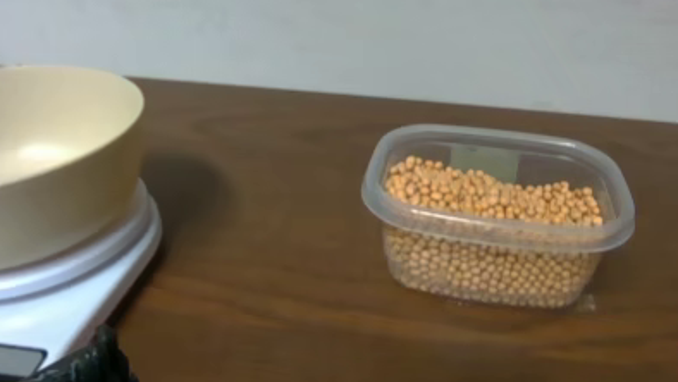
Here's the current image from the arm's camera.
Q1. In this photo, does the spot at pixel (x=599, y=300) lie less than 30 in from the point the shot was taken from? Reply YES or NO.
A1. YES

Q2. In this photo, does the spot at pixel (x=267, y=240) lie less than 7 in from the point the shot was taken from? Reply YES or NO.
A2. NO

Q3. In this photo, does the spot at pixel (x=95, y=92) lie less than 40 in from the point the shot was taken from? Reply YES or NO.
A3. YES

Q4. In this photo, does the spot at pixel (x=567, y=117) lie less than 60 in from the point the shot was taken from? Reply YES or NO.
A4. YES

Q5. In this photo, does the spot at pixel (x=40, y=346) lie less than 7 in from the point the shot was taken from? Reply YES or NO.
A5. NO

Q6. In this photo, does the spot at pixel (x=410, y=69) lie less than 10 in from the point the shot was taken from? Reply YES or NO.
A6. NO

